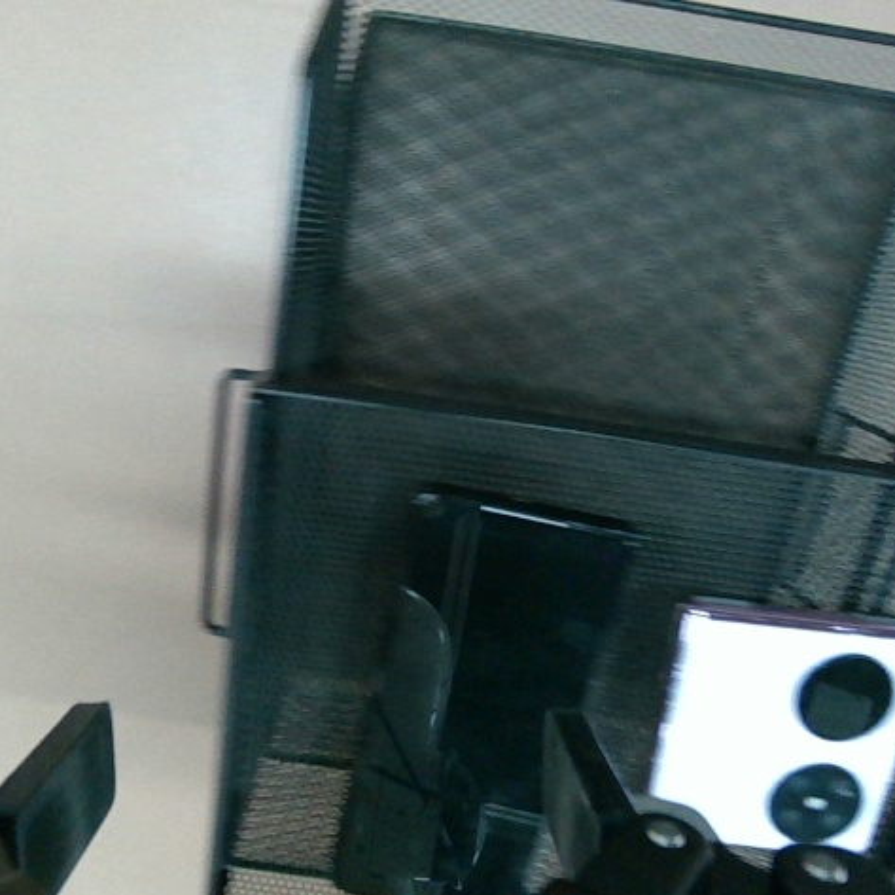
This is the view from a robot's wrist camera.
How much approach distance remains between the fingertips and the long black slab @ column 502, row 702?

0.08 metres.

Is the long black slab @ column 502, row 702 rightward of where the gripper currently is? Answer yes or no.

Yes.

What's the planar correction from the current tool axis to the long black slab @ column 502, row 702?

Right 0.05 metres, then down 0.03 metres.

